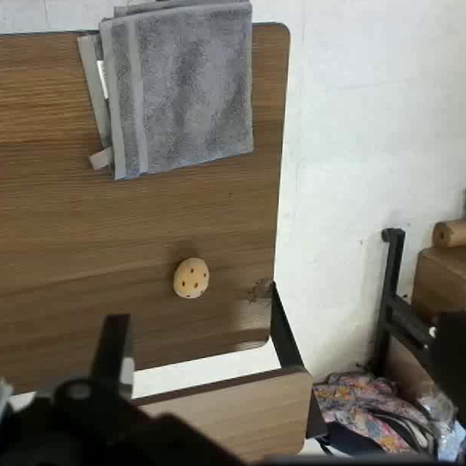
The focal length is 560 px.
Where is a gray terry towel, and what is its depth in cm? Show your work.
Position in the image: (176, 49)
Edge pixels: (108, 96), (251, 82)
Size in the image = sqrt((251 - 108)^2 + (96 - 82)^2) = 144 px
Physical size: about 16.1 cm
Depth = focal length * physical size / size in the image = 560 * 16.1 / 144 = 62.6 cm
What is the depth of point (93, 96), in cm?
59.9
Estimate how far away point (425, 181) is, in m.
1.52
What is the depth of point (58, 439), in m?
0.11
